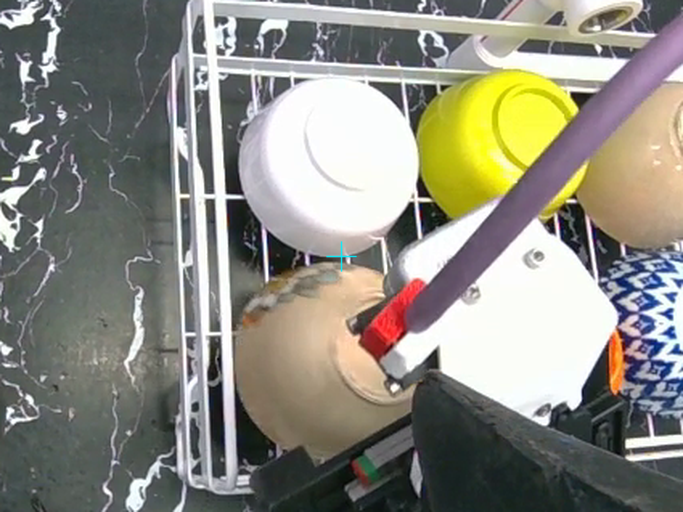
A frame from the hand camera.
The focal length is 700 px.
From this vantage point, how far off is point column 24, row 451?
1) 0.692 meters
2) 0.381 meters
2
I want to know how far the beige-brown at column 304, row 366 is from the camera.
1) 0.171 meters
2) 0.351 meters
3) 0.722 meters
2
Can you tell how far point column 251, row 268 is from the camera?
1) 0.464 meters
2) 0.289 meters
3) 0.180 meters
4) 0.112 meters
1
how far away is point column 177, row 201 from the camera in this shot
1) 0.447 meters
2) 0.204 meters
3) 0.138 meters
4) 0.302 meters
1
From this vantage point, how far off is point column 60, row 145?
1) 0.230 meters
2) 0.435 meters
2
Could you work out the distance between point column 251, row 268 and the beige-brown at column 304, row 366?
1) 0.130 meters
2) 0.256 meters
1
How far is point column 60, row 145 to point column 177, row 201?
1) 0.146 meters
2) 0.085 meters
2
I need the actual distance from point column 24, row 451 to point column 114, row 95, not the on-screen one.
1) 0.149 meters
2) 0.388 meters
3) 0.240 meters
3
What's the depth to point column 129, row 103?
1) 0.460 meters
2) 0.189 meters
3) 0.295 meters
1
